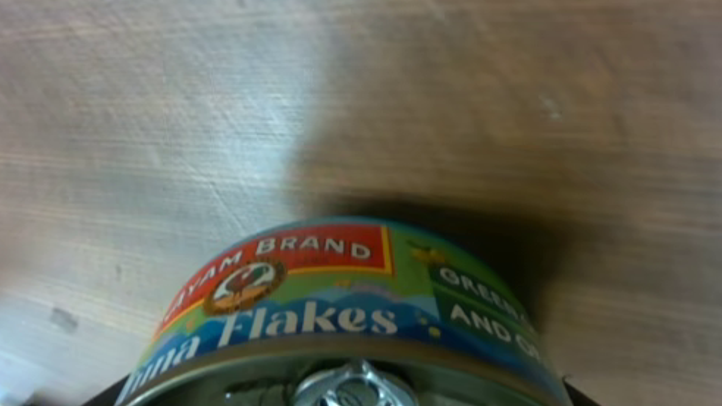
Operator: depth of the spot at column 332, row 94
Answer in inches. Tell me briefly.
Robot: The spot at column 332, row 94 lies at roughly 2.9 inches from the camera.
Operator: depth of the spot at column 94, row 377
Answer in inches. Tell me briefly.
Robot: The spot at column 94, row 377 lies at roughly 9.7 inches from the camera.
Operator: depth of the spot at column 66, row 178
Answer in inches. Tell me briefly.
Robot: The spot at column 66, row 178 lies at roughly 4.7 inches from the camera.
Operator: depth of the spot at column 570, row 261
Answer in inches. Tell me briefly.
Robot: The spot at column 570, row 261 lies at roughly 3.0 inches from the camera.
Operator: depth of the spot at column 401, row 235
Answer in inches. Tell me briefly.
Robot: The spot at column 401, row 235 lies at roughly 3.0 inches from the camera.
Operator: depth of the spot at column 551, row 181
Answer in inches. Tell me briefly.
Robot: The spot at column 551, row 181 lies at roughly 2.7 inches from the camera.
